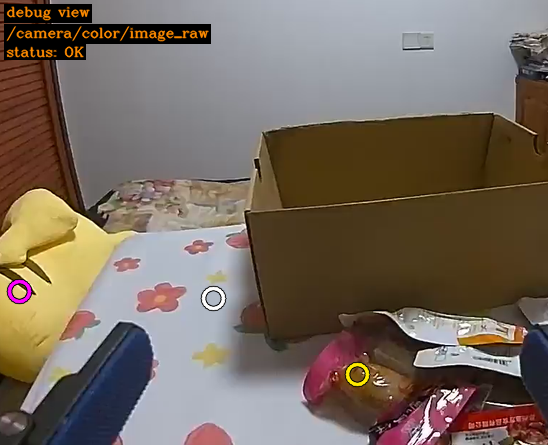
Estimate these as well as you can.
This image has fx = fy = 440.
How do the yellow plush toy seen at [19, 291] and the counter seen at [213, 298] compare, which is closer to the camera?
The yellow plush toy seen at [19, 291] and the counter seen at [213, 298] differ in depth, and the closer of them is the counter.
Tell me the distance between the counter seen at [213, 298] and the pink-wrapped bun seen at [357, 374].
Going straight from the counter seen at [213, 298] to the pink-wrapped bun seen at [357, 374] covers 201 millimetres.
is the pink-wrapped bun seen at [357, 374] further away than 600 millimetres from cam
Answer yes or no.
No.
